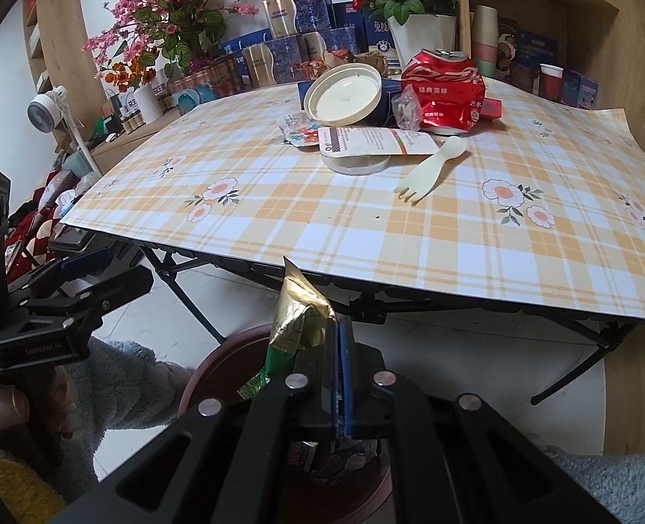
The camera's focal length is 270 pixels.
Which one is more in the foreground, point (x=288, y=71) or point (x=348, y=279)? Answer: Point (x=348, y=279)
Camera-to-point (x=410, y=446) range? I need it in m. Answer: Roughly 0.049 m
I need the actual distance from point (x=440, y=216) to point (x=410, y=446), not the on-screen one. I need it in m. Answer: Roughly 0.164 m
